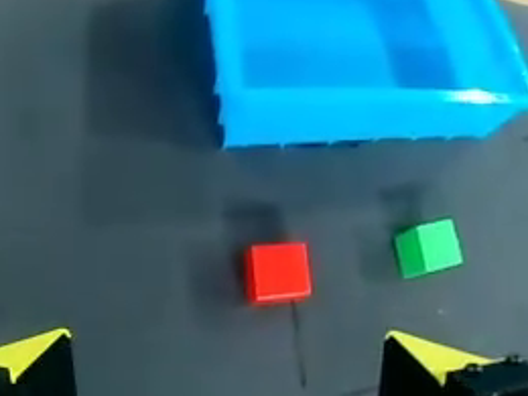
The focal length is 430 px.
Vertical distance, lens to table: 10 in
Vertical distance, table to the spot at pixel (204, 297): 0 in
